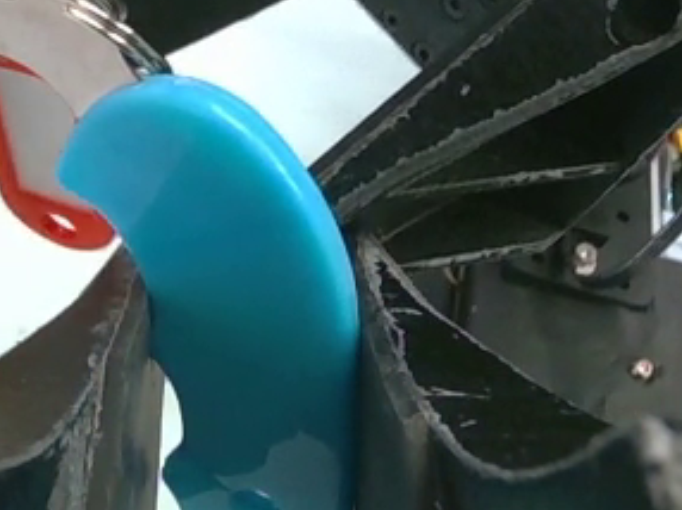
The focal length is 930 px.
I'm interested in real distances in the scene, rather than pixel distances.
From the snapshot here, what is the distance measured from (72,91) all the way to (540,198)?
0.093 meters

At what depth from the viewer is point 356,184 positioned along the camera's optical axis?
145 millimetres

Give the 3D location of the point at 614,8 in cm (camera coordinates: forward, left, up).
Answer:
(12.4, -3.7, 3.3)

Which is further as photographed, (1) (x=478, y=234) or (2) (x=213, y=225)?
(1) (x=478, y=234)

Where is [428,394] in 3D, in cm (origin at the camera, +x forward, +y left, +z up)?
(8.8, -0.8, -1.2)

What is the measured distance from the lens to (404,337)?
4.06 inches

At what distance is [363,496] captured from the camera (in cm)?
12.0

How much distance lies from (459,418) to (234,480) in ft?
0.169

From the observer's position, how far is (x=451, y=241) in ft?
0.582

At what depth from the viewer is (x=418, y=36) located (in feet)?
0.607

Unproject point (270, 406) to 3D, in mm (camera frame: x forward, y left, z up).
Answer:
(118, 9, -19)

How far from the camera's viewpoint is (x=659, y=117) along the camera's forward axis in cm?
15.2

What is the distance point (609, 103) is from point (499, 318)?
0.272m

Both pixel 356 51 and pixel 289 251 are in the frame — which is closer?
pixel 289 251

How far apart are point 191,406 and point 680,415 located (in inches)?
13.11

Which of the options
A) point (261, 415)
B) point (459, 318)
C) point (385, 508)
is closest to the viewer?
point (385, 508)

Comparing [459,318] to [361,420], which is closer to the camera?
[361,420]

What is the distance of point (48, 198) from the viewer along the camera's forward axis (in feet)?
0.477

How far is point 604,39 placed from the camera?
12.6 cm

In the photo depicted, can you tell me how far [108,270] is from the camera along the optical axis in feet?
0.410

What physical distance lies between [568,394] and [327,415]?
30.7cm

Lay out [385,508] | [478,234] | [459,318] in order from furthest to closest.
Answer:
[459,318], [478,234], [385,508]
